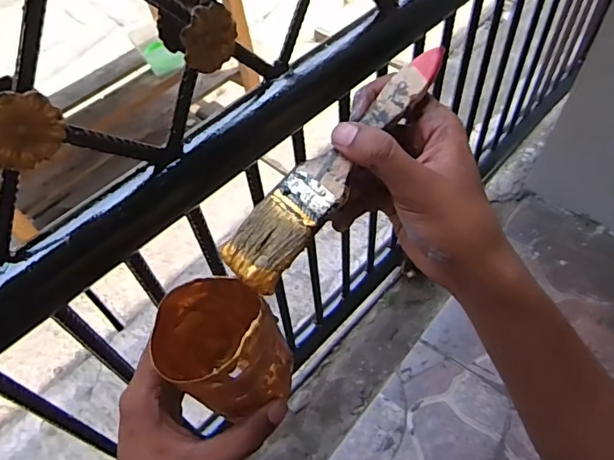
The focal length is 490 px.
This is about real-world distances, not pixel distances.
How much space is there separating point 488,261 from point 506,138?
0.834 metres

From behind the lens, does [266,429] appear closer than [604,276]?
Yes

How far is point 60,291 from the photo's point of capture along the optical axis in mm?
325

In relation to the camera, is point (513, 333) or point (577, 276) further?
point (577, 276)

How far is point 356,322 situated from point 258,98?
0.640 metres

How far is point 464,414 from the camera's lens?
2.588 ft

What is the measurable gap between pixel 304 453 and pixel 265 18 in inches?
68.95

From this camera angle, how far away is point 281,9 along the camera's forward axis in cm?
206.8

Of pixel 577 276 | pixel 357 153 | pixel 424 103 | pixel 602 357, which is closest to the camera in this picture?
pixel 357 153

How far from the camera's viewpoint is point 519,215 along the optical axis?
40.43 inches

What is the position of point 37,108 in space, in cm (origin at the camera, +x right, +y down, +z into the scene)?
(-13.9, -6.2, 25.2)

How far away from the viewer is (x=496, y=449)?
74.5 centimetres

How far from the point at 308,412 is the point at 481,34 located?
1.492m

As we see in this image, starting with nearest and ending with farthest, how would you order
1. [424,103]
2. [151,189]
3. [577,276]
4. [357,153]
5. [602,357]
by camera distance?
[357,153], [424,103], [151,189], [602,357], [577,276]

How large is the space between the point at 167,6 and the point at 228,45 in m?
0.044

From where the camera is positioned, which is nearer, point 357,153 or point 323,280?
point 357,153

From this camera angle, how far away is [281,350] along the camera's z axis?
0.305 meters

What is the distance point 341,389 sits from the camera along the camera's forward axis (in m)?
0.866

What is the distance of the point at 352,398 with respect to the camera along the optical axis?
853 mm

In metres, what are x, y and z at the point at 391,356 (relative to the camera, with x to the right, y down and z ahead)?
(0.156, 0.234, 0.903)

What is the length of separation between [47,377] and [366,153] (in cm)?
119.9

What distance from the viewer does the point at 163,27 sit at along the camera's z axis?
12.02 inches

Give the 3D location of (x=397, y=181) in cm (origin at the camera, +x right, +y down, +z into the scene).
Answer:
(4.8, -2.5, 25.8)
